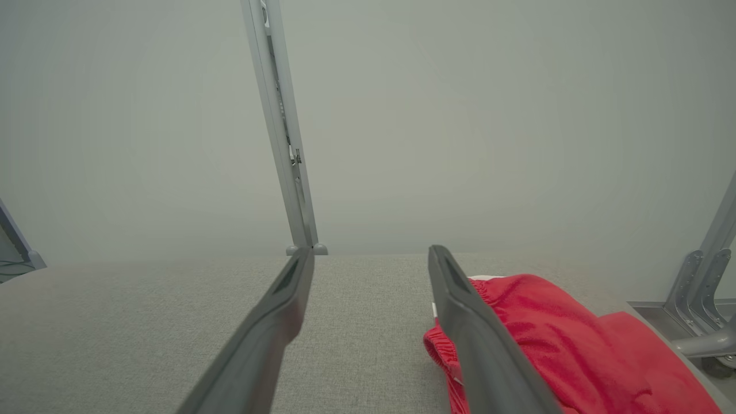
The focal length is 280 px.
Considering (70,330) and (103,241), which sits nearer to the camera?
(70,330)

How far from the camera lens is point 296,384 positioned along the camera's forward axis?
26.0 cm

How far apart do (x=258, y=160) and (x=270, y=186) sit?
74 mm

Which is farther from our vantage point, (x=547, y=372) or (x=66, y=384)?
(x=66, y=384)

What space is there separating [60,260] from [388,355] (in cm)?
123.5

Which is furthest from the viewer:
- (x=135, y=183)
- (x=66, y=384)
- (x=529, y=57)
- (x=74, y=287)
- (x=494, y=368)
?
(x=135, y=183)

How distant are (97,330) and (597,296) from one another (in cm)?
62.8

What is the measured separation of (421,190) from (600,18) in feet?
1.674

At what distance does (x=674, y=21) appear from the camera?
53.7 centimetres

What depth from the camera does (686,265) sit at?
0.700 meters

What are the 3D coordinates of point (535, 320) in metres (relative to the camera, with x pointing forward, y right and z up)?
(0.219, 0.130, -0.071)

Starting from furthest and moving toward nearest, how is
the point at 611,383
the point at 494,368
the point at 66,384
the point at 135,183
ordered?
the point at 135,183, the point at 66,384, the point at 611,383, the point at 494,368

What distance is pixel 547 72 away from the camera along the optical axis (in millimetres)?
609

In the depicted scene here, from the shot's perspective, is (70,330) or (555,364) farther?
(70,330)

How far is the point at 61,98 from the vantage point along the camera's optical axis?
2.421 feet

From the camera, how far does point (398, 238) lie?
78.1cm

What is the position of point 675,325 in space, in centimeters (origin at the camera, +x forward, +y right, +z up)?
(71.2, 81.2, -25.5)

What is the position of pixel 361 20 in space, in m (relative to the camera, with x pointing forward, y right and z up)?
(0.618, -0.015, 0.461)

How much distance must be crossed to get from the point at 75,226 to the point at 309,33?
3.084 ft

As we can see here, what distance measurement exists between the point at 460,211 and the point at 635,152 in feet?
1.356

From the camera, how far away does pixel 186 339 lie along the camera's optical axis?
1.101 ft

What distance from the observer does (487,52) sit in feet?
2.008

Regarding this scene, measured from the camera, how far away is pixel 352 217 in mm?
776
